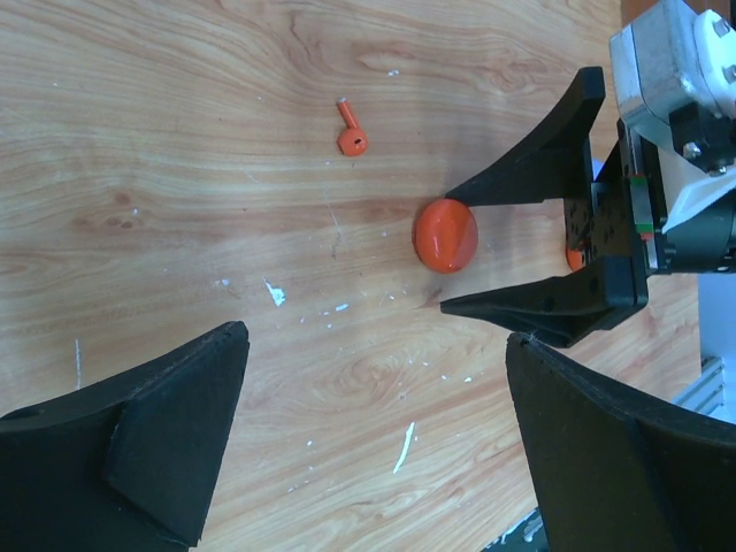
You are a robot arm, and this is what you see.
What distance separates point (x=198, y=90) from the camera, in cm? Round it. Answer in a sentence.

It's about 21 centimetres away.

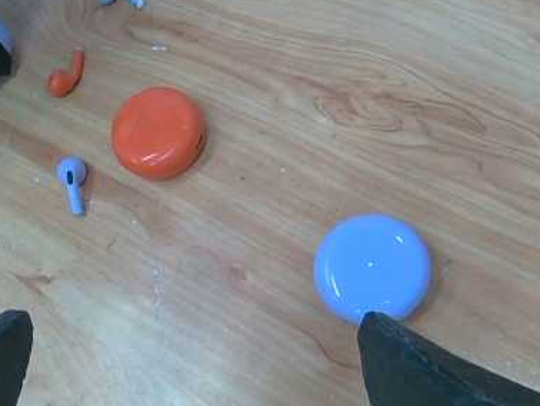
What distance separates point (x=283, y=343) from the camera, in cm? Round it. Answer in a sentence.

It's about 25 centimetres away.

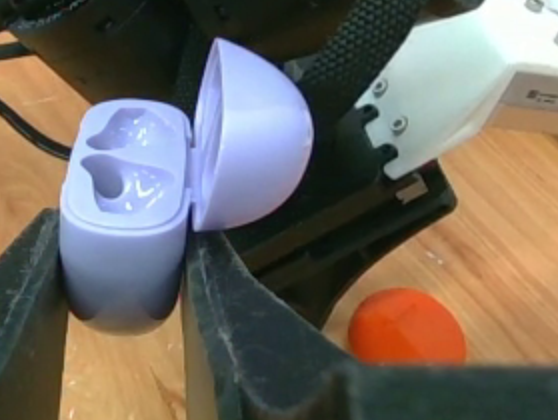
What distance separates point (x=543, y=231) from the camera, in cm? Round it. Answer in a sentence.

It's about 42 centimetres away.

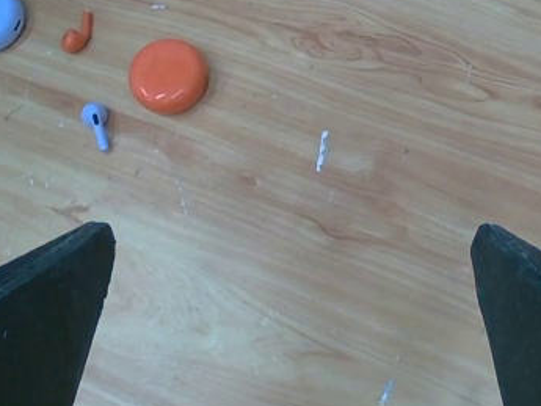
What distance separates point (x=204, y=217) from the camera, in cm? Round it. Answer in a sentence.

It's about 37 centimetres away.

